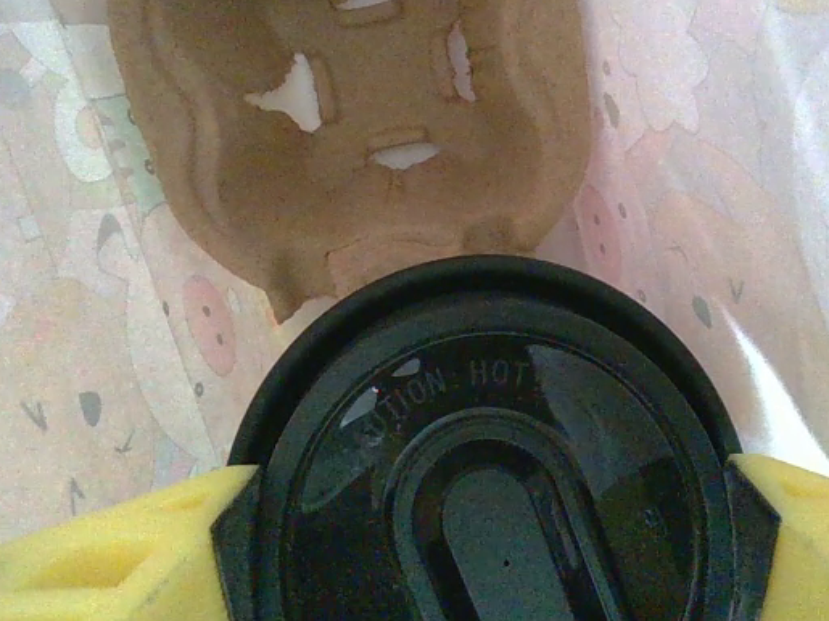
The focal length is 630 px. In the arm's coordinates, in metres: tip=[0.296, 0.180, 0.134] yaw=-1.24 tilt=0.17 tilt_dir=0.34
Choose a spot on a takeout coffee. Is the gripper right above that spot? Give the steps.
Takeout coffee: pixel (494, 473)
Where the gripper would land: (494, 494)
Offset right in the picture ~ 0.000 m
Offset up in the picture ~ 0.007 m
Picture right, in the arm's axes = (cos(yaw), sin(yaw)) = (cos(-1.24), sin(-1.24)) = (0.325, -0.946)
Picture up, in the arm's axes = (-sin(yaw), cos(yaw)) = (0.946, 0.325)
Move = offset right * picture right + offset up * picture up = 0.000 * (0.325, -0.946) + 0.007 * (0.946, 0.325) = (0.007, 0.002) m
Target = tip + move = (0.296, 0.180) + (0.007, 0.002) = (0.303, 0.182) m
Length of the move = sqrt(0.007**2 + 0.002**2) = 0.007 m
Lined up (within 0.02 m)? 0.007 < 0.02, so yes
